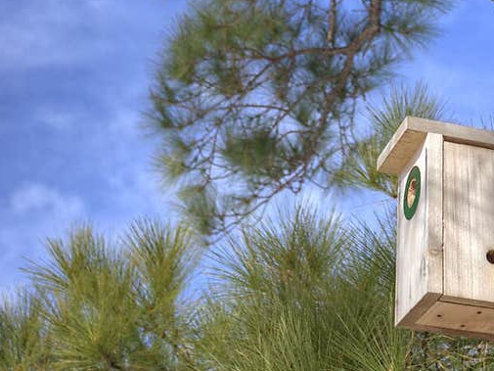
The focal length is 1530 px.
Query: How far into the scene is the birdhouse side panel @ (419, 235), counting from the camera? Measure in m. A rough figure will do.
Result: roughly 1.8 m
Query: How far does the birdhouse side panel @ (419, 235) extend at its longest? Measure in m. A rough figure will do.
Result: roughly 0.2 m
